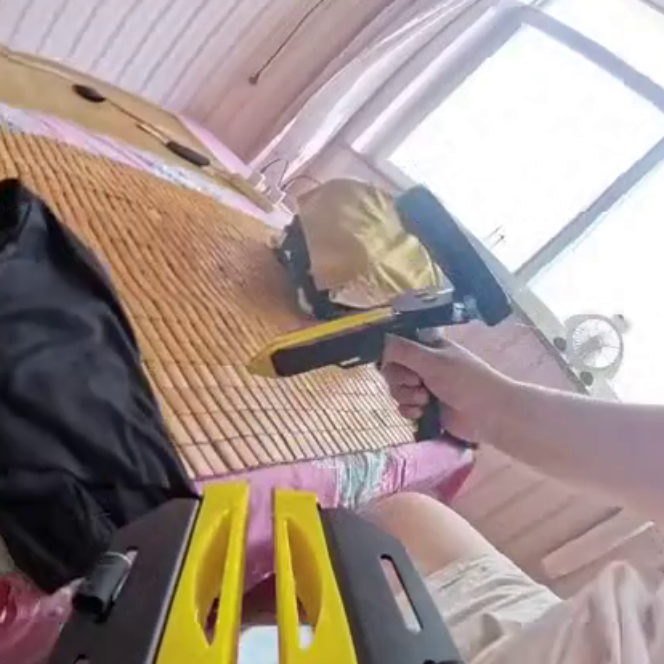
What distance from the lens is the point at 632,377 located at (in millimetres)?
2353

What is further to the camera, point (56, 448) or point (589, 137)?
point (589, 137)

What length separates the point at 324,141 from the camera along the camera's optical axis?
10.405ft

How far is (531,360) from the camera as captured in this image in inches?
96.97

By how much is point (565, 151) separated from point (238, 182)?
81.95 inches

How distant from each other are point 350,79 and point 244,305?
2.551 meters

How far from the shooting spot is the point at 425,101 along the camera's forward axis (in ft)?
10.357

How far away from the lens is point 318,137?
3.090 metres

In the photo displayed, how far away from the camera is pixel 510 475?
2.309 metres

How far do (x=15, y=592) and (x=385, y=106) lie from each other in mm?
3461

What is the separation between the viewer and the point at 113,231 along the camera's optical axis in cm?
94.6

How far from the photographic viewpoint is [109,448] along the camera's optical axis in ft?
1.416

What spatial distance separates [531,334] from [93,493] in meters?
2.519

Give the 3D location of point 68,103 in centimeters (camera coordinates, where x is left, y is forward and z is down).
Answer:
(95.5, 152.2, -97.1)

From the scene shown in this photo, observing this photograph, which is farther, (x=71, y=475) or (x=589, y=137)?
(x=589, y=137)

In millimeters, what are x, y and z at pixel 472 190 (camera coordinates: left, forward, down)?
(-923, 2974, -971)

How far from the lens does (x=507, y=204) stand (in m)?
2.857

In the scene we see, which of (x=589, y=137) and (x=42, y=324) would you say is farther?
(x=589, y=137)

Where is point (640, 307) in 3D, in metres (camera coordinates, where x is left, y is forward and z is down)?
(-1.808, 2.409, -0.270)

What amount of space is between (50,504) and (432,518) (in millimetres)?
658

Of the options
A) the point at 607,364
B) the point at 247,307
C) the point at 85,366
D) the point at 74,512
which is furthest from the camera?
the point at 607,364

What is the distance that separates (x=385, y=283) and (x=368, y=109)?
2.419 m

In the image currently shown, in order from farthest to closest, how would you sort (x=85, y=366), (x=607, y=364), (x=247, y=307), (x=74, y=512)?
1. (x=607, y=364)
2. (x=247, y=307)
3. (x=85, y=366)
4. (x=74, y=512)
